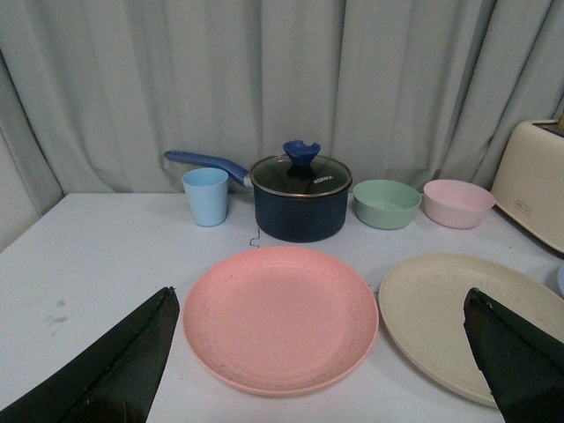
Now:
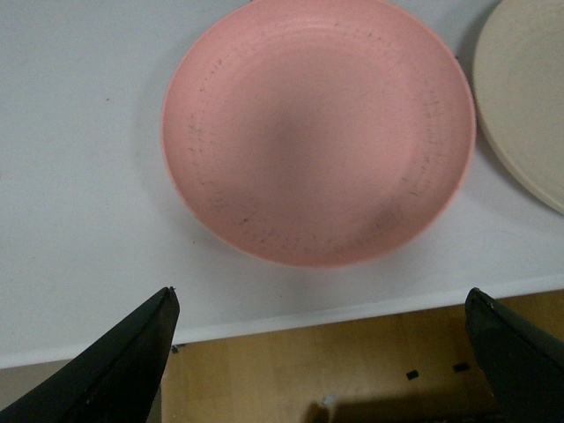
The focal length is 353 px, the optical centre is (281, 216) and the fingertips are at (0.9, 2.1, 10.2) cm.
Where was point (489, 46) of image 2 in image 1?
[393, 287]
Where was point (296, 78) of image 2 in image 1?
[275, 291]
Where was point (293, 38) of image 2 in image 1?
[277, 270]
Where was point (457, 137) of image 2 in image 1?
[370, 330]
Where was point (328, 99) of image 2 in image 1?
[293, 303]
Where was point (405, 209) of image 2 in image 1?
[334, 372]
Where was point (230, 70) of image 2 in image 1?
[236, 281]
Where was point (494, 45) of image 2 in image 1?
[396, 287]
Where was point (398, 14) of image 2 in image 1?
[340, 265]
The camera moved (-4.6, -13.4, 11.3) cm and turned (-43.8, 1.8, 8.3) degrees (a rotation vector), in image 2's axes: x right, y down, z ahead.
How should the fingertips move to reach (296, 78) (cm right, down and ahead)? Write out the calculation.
Match in image 1: (275, 291)
Lens distortion: small
With the camera's turn undone = (275, 291) rotated by (43.8, -1.8, -8.3) degrees = (252, -1)
Disparity in y = -1 - 78 = -79 px
Pixels from centre = -1 - 216 = -217 px
Depth = (focal length * move down - pixels from centre * move ahead) / disparity = (353 * (-13.4) - (-217) * 11.3) / (-79) = (-4730.2 - (-2452.1)) / (-79) = -2278.1 / (-79) = 28.8 cm
Right of the camera = (x - centre x) * depth / focal length = (296 - 281) * 28.8 / 353 = 1.2 cm
Down from the camera = (y - centre y) * depth / focal length = (78 - 216) * 28.8 / 353 = -11.3 cm
Offset = (right, down, depth) - fingertips = (1.2, -11.3, 28.8) - (0.9, 2.1, 10.2) = (0.3, -13.4, 18.6) cm
Between the fingers? no
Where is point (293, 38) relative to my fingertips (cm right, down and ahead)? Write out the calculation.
Match in image 1: (277, 270)
Lens distortion: small
With the camera's turn undone = (277, 270) rotated by (43.8, -1.8, -8.3) degrees = (249, -30)
Disparity in y = -30 - 38 = -68 px
Pixels from centre = -30 - 216 = -246 px
Depth = (focal length * move down - pixels from centre * move ahead) / disparity = (353 * (-13.4) - (-246) * 11.3) / (-68) = (-4730.2 - (-2779.8)) / (-68) = -1950.4 / (-68) = 28.7 cm
Right of the camera = (x - centre x) * depth / focal length = (293 - 281) * 28.7 / 353 = 1.0 cm
Down from the camera = (y - centre y) * depth / focal length = (38 - 216) * 28.7 / 353 = -14.5 cm
Offset = (right, down, depth) - fingertips = (1.0, -14.5, 28.7) - (0.9, 2.1, 10.2) = (0.1, -16.6, 18.5) cm
Between the fingers? no
